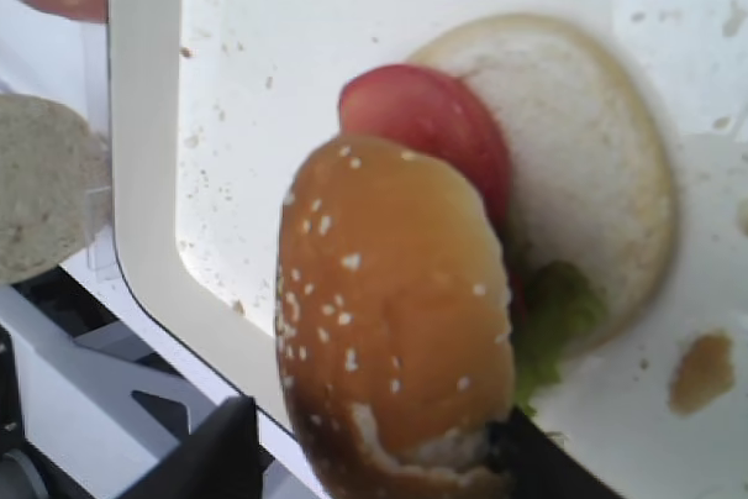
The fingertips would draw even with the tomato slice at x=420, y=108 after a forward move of 5.0cm.
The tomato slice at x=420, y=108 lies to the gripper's right.
